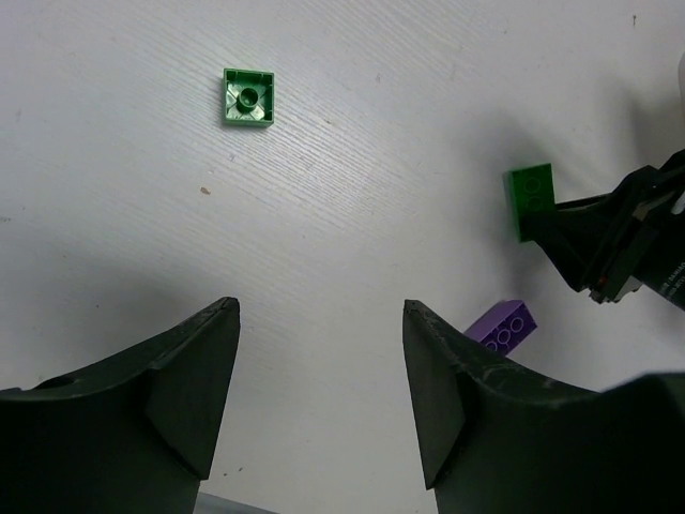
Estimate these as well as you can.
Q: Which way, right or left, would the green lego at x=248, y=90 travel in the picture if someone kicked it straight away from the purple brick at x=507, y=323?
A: left
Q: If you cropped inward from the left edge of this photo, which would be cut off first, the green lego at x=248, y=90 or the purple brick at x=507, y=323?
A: the green lego
